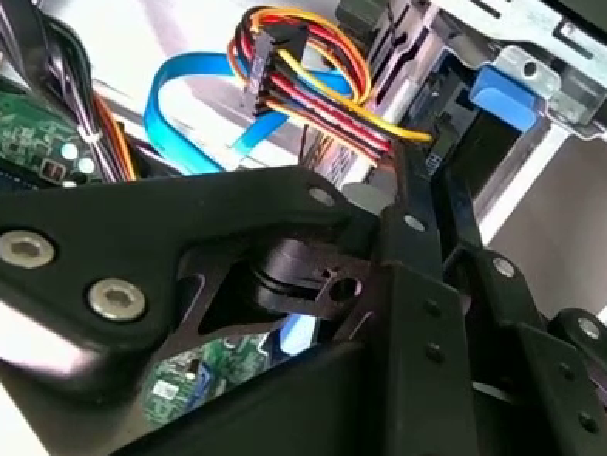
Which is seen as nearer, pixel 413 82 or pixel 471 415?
pixel 471 415

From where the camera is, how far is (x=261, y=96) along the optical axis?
0.154m

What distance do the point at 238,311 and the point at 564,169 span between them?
0.627 feet

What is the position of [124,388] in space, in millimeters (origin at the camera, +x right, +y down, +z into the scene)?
(-21, 19, 75)

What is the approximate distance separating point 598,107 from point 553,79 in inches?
0.60

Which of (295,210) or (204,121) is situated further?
(204,121)

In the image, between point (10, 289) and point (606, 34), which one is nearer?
point (10, 289)

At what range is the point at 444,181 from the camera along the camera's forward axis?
0.149 m

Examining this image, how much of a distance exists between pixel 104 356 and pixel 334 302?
5.6cm

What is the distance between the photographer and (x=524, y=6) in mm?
125

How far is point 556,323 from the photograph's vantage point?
0.116 metres

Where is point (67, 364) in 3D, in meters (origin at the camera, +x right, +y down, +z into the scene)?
(-0.026, 0.015, 0.072)

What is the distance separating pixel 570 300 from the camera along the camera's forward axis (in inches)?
8.27

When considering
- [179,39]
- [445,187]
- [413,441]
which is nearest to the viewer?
[413,441]

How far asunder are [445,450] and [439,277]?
0.143 ft

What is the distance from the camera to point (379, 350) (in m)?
0.086

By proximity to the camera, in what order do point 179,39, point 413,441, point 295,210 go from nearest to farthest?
1. point 413,441
2. point 295,210
3. point 179,39

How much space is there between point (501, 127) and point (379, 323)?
0.084m

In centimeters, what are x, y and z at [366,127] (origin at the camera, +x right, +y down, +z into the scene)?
(1.6, -2.5, 15.4)

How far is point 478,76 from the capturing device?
5.74 inches

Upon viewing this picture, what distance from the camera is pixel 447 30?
156 mm

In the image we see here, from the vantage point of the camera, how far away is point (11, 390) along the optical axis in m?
0.073

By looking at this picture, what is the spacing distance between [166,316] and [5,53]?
6.97 inches
